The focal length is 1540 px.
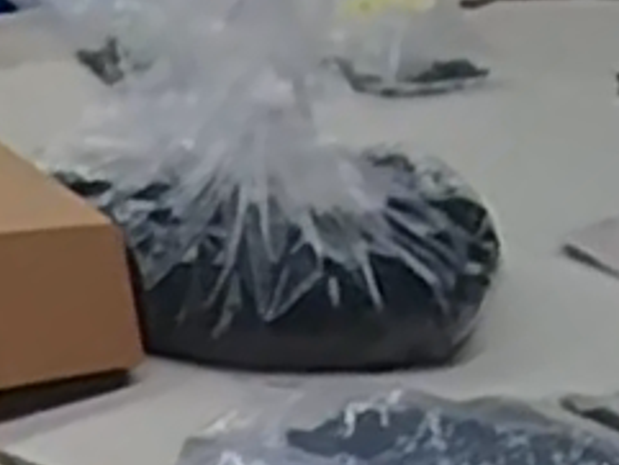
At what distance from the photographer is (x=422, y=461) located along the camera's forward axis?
683 mm

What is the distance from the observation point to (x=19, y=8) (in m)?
1.691

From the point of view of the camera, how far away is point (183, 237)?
38.39 inches

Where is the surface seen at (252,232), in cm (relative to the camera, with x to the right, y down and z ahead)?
(-3.6, 0.0, 97.3)

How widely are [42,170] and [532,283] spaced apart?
42.3cm

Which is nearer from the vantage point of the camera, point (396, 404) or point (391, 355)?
point (396, 404)

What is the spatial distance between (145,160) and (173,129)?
1.31 inches

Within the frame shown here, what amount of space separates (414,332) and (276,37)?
0.750 feet

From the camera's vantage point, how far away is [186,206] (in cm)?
99.1

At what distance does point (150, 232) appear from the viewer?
38.17 inches

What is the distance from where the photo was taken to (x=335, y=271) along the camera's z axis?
970mm

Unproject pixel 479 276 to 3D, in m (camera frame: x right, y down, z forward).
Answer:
(0.109, 0.029, 1.020)

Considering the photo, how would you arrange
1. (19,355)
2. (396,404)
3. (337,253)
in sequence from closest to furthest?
1. (396,404)
2. (19,355)
3. (337,253)

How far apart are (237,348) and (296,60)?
10.28 inches

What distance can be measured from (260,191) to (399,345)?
134 millimetres

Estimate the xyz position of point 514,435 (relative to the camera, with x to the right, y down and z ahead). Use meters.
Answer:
(0.091, 0.090, 0.693)

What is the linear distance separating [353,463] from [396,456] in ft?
0.066

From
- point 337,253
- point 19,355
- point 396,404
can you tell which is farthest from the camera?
point 337,253

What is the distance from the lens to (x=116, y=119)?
102.4cm

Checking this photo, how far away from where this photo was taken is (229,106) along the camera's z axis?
103.0cm

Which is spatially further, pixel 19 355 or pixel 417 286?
pixel 417 286

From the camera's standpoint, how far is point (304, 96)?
110.6cm

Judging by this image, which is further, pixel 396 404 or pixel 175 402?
pixel 175 402
